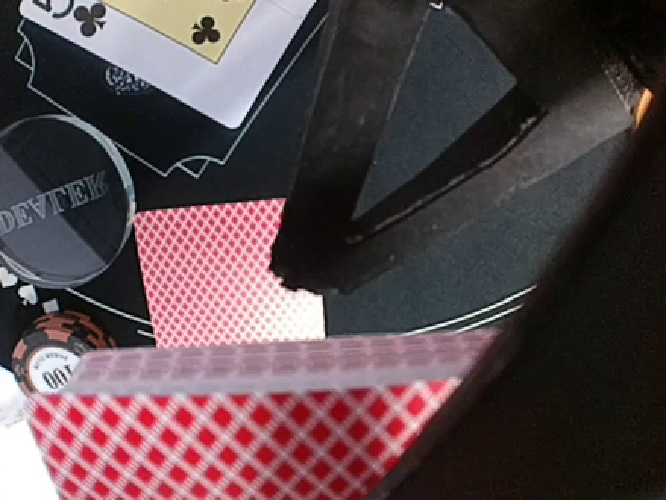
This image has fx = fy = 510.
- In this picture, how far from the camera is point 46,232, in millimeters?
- About 155 millimeters.
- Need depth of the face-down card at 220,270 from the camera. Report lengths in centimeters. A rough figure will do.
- Estimated at 18 centimeters.
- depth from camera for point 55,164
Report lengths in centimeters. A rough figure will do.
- Close to 15 centimeters.
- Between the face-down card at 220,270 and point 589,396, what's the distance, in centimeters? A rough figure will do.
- That's roughly 16 centimeters.
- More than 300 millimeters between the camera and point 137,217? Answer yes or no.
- No
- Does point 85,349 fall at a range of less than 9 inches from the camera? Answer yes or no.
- Yes
